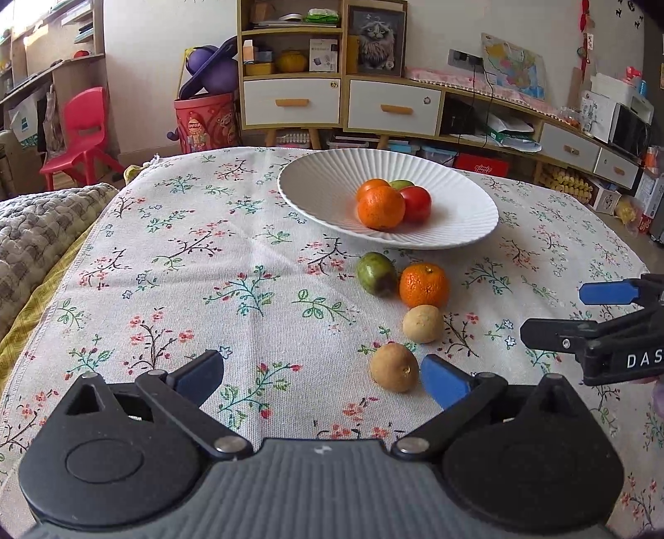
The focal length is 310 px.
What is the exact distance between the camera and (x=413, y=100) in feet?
3.23

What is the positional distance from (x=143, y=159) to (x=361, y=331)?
5.273 ft

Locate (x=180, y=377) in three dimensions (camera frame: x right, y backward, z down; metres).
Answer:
(-0.049, -0.096, 0.032)

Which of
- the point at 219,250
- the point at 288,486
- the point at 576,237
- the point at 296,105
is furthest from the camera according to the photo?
the point at 296,105

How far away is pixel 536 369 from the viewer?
0.546ft

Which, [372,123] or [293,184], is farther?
[372,123]

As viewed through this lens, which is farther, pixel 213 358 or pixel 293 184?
pixel 293 184

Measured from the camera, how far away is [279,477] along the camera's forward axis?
1.99 inches

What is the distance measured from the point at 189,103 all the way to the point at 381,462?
1.26m

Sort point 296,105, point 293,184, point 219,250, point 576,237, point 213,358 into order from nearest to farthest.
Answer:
point 213,358 < point 219,250 < point 293,184 < point 576,237 < point 296,105

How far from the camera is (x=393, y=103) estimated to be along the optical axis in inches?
39.17

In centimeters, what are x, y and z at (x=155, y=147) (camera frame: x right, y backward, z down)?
(-85.1, -128.8, -69.0)

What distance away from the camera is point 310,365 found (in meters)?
0.17

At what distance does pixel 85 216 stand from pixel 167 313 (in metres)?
0.23

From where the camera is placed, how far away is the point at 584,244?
0.31 metres

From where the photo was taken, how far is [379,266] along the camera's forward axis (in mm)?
210

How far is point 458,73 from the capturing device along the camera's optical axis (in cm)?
108.3

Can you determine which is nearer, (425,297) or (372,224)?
(425,297)

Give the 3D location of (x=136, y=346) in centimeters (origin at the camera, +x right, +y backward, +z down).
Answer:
(-12.0, -17.0, 4.0)

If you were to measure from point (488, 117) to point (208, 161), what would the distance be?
1.28 metres

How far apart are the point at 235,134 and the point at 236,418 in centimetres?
125.3

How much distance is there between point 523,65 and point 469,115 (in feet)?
1.73

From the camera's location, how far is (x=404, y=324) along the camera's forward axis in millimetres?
187
